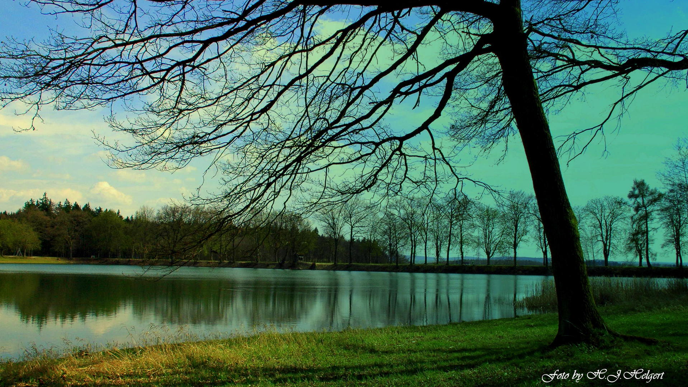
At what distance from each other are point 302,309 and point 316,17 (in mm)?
13073

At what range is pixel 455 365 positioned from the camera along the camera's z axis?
553 cm

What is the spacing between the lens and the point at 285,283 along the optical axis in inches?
1153

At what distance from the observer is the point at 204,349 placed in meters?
7.44

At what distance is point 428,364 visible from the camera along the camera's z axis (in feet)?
18.8

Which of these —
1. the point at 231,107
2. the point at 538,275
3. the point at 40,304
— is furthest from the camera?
the point at 538,275

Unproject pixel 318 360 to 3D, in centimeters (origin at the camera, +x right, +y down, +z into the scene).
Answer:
(-40, 263, 652)

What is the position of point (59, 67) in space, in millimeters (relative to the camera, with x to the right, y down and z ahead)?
(-3350, -1481, 4883)

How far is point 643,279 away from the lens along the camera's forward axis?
18.0 metres

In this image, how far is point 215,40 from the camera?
527 centimetres

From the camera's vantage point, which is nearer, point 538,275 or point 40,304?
point 40,304

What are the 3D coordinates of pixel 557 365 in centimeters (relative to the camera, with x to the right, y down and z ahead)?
(244, 196, 473)

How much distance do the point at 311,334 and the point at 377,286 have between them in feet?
66.1

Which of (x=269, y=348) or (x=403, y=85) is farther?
(x=269, y=348)

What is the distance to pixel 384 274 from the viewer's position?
47375 millimetres

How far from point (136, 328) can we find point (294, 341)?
22.5 feet

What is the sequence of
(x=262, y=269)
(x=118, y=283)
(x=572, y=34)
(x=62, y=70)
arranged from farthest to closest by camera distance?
(x=262, y=269)
(x=118, y=283)
(x=572, y=34)
(x=62, y=70)

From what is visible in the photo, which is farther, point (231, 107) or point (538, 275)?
point (538, 275)

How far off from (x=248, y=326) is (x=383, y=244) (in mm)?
36663

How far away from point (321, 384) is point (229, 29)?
4538mm

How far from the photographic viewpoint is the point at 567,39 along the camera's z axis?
289 inches

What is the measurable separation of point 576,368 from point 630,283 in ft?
52.6

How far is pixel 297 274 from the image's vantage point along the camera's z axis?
4294cm
